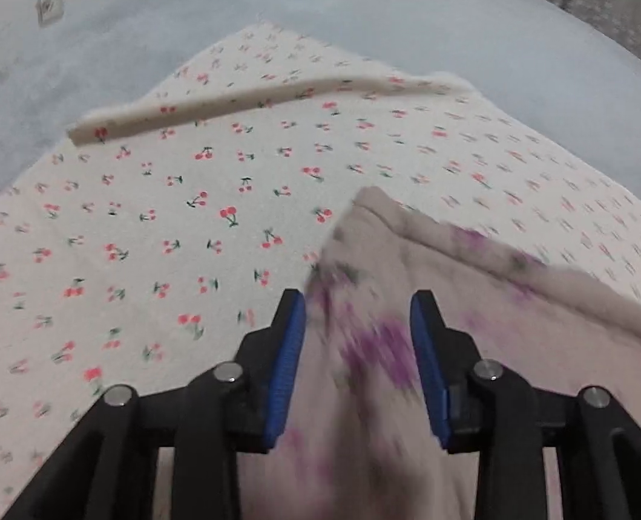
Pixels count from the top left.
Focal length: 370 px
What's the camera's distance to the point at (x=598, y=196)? 0.344m
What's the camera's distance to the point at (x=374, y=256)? 0.207m
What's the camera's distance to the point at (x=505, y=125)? 0.381m
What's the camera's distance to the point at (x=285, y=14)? 0.455m
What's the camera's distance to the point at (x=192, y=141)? 0.304m
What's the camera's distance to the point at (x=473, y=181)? 0.325m
